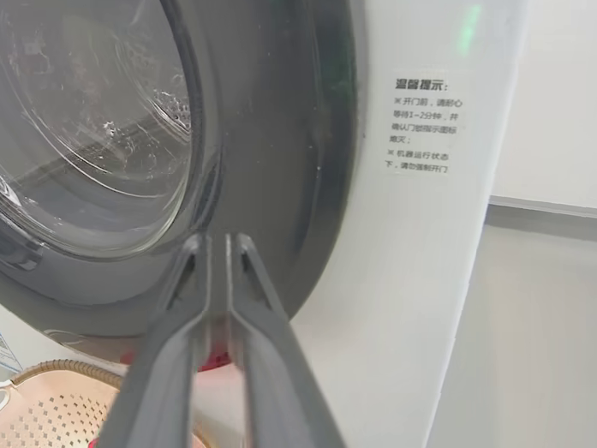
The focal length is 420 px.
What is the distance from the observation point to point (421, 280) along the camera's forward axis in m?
0.248

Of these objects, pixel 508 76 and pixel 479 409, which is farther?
pixel 479 409

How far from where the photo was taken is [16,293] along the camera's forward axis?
0.354 m

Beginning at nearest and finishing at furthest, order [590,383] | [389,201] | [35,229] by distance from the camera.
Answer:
[389,201] → [35,229] → [590,383]

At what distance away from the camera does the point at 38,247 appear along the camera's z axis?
1.135ft

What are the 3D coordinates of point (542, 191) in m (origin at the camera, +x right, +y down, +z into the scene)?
(0.407, -0.057, 0.817)

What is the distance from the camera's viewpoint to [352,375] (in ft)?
1.013

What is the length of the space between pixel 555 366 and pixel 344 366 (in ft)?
1.646

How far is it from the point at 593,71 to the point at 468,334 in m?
0.423

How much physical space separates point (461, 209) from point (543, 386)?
54.1 centimetres

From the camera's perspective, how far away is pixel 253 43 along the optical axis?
15.9cm

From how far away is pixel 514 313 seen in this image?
2.495ft

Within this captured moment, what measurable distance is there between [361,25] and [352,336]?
18.6 centimetres

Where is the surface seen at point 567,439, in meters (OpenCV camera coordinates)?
(0.317, 0.258, 0.583)

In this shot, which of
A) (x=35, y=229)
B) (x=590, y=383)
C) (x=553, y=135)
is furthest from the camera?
(x=553, y=135)

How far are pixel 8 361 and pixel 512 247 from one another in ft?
2.971

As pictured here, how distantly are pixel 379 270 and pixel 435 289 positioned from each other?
3.0 cm

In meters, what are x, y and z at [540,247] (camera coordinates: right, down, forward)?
(0.449, 0.044, 0.916)

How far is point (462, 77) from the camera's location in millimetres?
188

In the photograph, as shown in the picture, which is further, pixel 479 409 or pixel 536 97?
pixel 536 97

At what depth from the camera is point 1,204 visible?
13.81 inches

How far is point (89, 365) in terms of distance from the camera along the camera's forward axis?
0.439m

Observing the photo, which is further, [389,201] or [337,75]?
[389,201]
